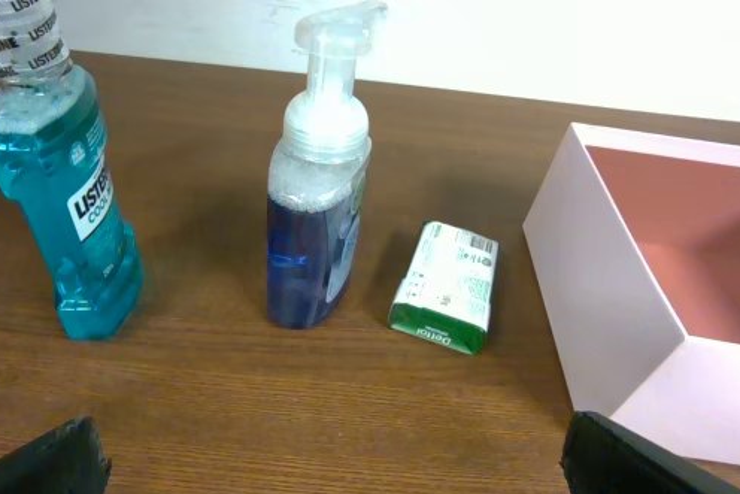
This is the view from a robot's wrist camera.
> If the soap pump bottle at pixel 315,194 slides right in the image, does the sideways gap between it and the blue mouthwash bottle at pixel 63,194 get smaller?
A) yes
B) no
B
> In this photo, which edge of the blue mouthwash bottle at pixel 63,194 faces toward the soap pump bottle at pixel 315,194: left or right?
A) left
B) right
B
